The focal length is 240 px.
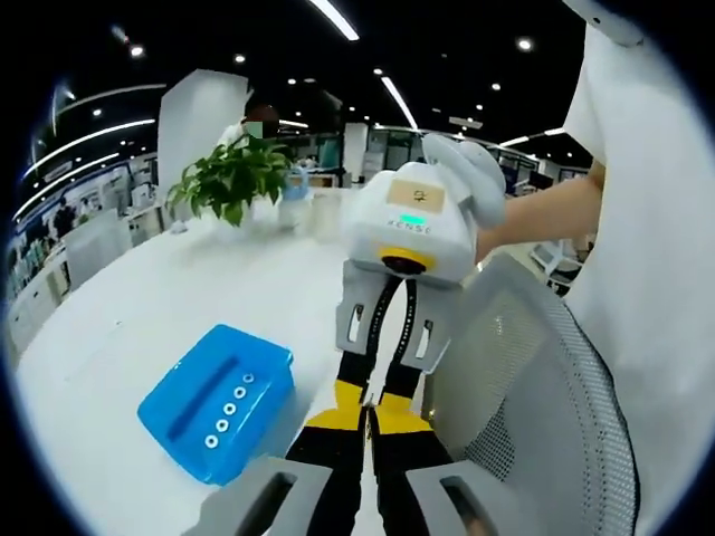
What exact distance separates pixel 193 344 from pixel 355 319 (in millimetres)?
294

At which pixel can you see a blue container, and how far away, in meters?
(184,418), 0.179 meters

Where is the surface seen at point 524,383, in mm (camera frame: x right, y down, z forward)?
(163, 98, 195)

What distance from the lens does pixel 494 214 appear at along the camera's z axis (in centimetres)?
9.5

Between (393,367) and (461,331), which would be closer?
(393,367)

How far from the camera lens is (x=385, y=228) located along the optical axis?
95 mm

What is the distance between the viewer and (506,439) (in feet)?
0.580

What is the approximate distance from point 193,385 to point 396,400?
0.778ft

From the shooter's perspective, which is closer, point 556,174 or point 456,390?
point 456,390

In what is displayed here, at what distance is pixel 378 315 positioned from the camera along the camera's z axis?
6.23 inches

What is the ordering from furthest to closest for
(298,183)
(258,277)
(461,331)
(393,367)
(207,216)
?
(207,216), (298,183), (258,277), (461,331), (393,367)

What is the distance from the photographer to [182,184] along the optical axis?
474 mm

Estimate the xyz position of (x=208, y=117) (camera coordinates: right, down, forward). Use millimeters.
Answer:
(-1927, -2067, 1737)

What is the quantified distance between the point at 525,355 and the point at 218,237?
0.839 m

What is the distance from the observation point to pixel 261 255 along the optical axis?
559 mm

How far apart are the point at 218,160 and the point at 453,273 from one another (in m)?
0.680

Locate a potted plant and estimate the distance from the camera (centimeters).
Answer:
(229, 178), 48.3 centimeters

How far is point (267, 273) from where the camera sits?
481 mm

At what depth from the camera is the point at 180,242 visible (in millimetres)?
631
